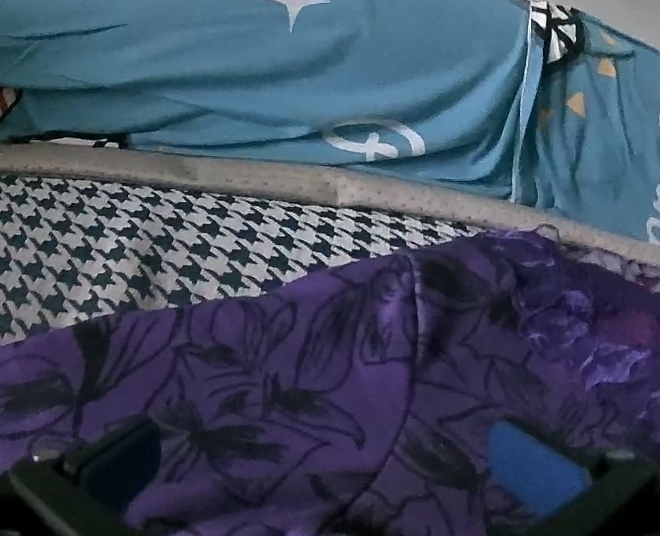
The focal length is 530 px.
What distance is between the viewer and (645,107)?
1.242 feet

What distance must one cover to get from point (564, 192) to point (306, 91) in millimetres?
221

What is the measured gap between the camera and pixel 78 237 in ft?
1.019

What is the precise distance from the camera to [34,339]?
230mm

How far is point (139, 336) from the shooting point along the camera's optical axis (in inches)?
9.65

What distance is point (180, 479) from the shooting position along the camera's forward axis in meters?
0.180

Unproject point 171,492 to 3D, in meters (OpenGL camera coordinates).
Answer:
(-0.057, -0.080, -0.171)

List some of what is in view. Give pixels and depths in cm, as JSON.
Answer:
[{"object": "houndstooth bed cover", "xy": [2, 265], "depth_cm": 28.0}, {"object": "purple garment", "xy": [321, 379], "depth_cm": 24.7}, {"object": "blue printed sheet", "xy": [214, 60], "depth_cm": 37.0}]

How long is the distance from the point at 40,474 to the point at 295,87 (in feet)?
1.132

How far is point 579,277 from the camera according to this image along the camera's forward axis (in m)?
0.320

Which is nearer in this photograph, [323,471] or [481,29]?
[323,471]

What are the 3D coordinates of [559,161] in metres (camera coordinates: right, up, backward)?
(0.184, 0.088, -0.392)

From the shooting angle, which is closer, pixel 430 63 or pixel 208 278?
pixel 208 278

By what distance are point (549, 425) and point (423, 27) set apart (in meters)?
0.293

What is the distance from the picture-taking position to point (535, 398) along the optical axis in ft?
0.836

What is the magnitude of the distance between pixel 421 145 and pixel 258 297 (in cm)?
18.8

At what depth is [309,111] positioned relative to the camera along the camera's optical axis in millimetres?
383

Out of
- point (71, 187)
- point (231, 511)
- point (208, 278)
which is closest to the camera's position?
point (231, 511)
